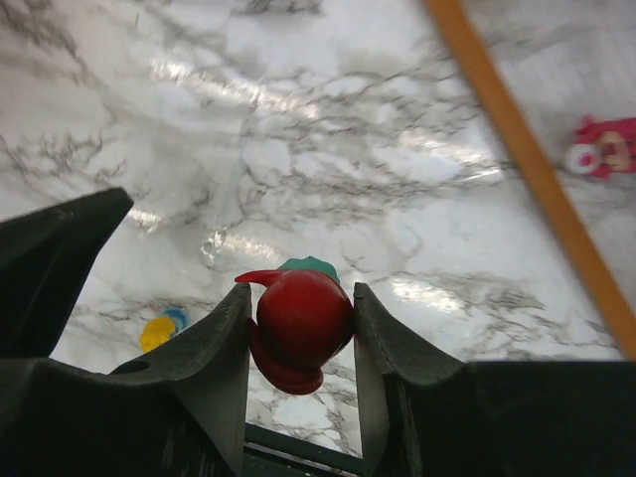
<question>Point (x=59, y=84) is how far from the camera in metres? Roughly is fine. Tell me briefly.</question>
<answer>0.33 m, roughly.</answer>
<question>Point (x=165, y=53) is how far from the camera in metres? Roughly is fine. Tell me briefly.</question>
<answer>0.32 m, roughly.</answer>
<question>Point (x=530, y=294) is how far from the camera in metres? Roughly is fine. Tell me briefly.</question>
<answer>0.34 m, roughly.</answer>
<question>Point (x=318, y=325) is how far from the camera in metres? Roughly is fine. Tell me briefly.</question>
<answer>0.12 m, roughly.</answer>
<question>Point (x=104, y=236) is how far from the camera in metres? Roughly is fine. Tell me briefly.</question>
<answer>0.17 m, roughly.</answer>
<question>Point (x=422, y=360) is how far from the camera in metres? Roughly is fine. Tell me briefly.</question>
<answer>0.08 m, roughly.</answer>
